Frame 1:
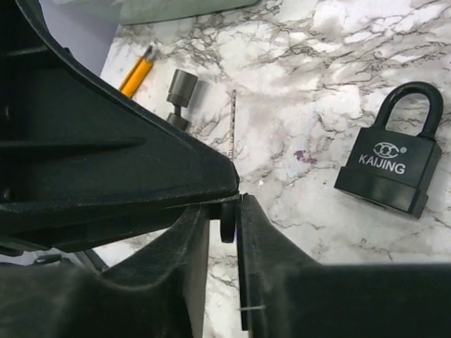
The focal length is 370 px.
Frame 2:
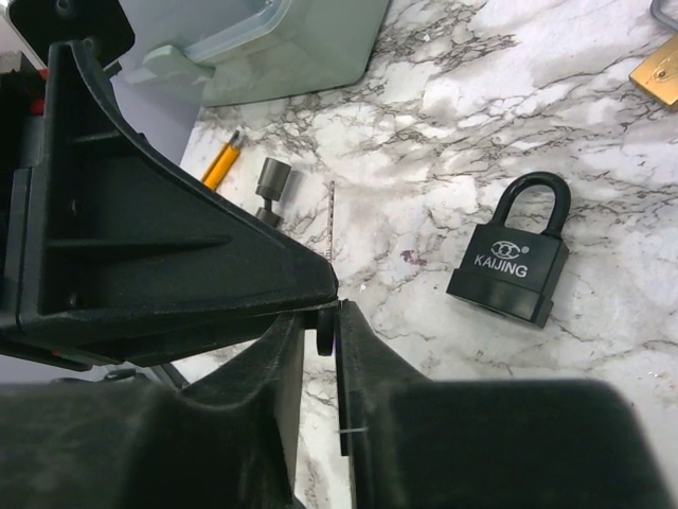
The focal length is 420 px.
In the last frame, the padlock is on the right.
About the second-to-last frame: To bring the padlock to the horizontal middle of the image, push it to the left.
